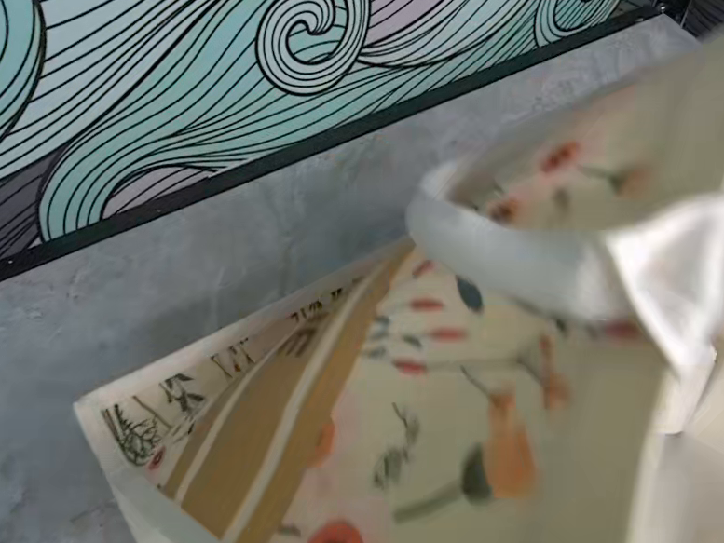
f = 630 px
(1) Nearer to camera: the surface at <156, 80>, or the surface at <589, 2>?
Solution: surface at <156, 80>
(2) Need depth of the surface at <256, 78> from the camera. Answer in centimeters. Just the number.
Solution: 58.2
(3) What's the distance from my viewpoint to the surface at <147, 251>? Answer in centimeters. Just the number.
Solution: 54.6
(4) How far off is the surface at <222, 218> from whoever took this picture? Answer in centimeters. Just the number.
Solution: 56.6
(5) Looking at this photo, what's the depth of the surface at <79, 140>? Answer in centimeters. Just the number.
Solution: 54.2
